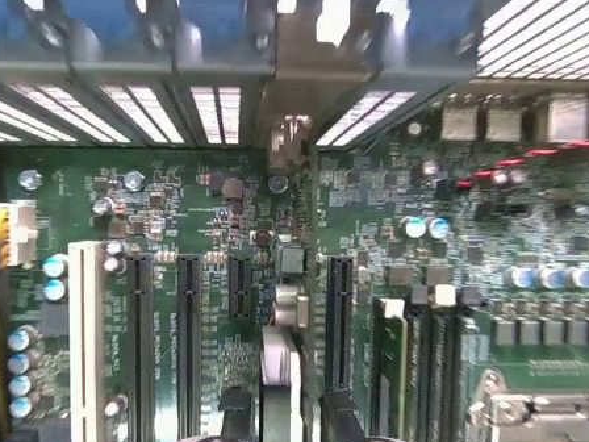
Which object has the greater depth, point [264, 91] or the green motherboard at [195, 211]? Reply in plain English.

As for point [264, 91] and the green motherboard at [195, 211], the farther away is the green motherboard at [195, 211].

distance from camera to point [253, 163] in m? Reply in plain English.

Point [253, 163] is at a depth of 0.213 m.

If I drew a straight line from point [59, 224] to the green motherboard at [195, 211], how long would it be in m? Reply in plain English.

The 3D distance between point [59, 224] and the green motherboard at [195, 211] comes to 0.055 m.

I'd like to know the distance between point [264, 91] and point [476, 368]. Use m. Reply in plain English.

The direct distance between point [264, 91] and point [476, 368] works out to 0.160 m.

